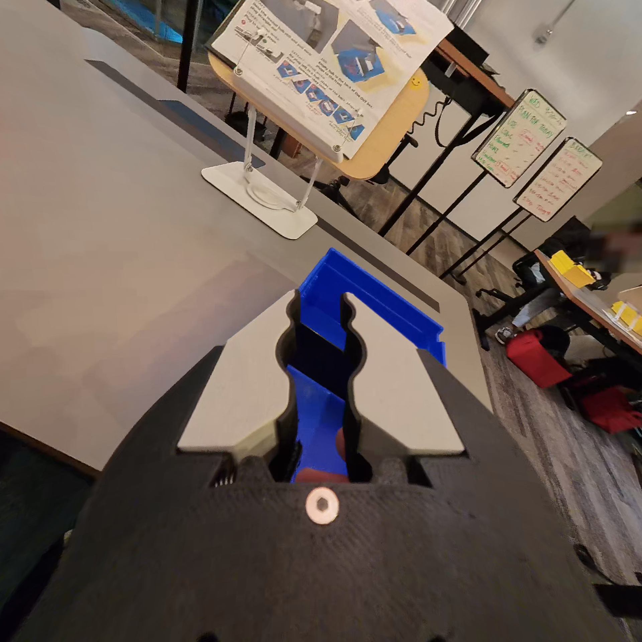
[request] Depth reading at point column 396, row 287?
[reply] 2.1 ft
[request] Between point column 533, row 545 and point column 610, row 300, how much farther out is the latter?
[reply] 10.8 ft
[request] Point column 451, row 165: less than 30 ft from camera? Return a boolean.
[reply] true
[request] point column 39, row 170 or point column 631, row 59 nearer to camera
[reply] point column 39, row 170
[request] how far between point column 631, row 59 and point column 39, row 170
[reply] 17.7 ft
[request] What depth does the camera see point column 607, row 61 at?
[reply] 10.0 ft
